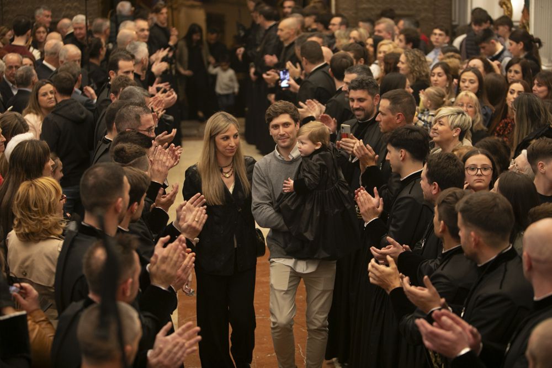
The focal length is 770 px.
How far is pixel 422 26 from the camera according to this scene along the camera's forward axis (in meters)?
16.4

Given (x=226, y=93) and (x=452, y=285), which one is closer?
(x=452, y=285)

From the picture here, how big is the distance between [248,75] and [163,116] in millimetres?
6284

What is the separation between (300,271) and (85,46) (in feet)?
26.3

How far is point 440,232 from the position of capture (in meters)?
4.06

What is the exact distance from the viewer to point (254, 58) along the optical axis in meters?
13.5

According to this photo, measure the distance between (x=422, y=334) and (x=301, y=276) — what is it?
2128mm

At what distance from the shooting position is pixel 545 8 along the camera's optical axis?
12.2 metres

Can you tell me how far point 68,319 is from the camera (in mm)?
3312

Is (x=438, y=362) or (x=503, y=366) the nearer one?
(x=503, y=366)

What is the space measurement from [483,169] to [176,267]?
2391 mm

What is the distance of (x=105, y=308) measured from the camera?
8.82ft

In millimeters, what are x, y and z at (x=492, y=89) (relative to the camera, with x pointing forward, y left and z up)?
(8031, -2250, 983)

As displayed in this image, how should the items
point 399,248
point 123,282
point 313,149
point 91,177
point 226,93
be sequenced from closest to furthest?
point 123,282 < point 91,177 < point 399,248 < point 313,149 < point 226,93

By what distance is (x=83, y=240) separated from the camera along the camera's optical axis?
12.5 feet

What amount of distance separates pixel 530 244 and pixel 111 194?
200cm

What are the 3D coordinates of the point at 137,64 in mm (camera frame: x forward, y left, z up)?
(9391, 1690, 1458)

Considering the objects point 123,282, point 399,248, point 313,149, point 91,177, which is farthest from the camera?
point 313,149

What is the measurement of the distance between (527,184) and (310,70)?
517 cm

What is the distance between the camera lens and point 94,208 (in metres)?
3.85

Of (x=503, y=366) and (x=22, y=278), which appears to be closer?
(x=503, y=366)

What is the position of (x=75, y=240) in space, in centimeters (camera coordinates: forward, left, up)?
(381, 99, -28)

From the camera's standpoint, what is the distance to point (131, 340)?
2945 millimetres
